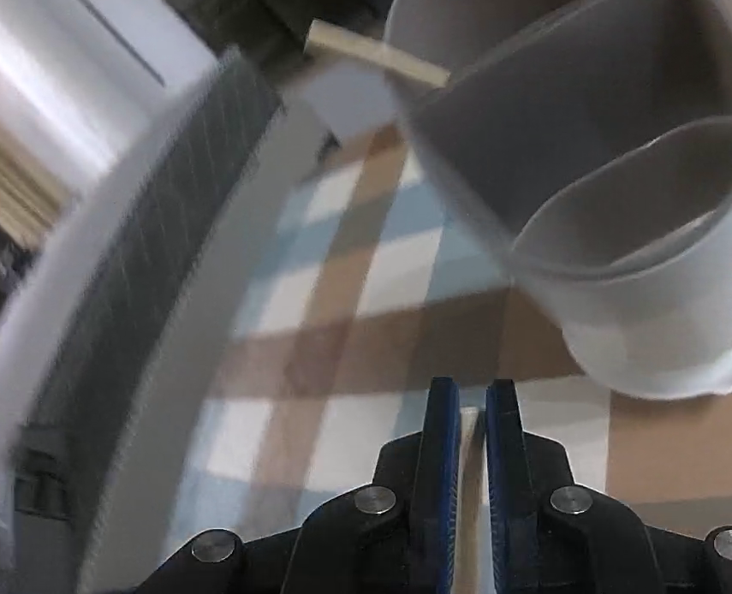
### Please report the distance between the lens and the point at 240,550. A rough figure will do.
The point at 240,550 sits about 72 millimetres away.

### What is the distance between the camera and the point at 706,484? A rough figure will do.
Roughly 167 millimetres.

### Say how far the point at 67,234 is from the point at 678,194. A rough figure will do.
My estimate is 1656 millimetres.

### What distance separates the point at 668,430 from the camera? A rough figure will do.
It's roughly 191 millimetres from the lens.

### Tell me the distance between the camera and the point at 584,188. A rough figure will do.
Around 146 millimetres.

### Distance of the point at 678,194 from camera < 200 millimetres? True or false?
True

### Which is closer: the point at 574,299, the point at 67,234?
The point at 574,299 is the nearer one.

### Compute the norm of the vector from the point at 668,430 to the point at 574,299. A rough figure will do.
It comes to 93 millimetres.

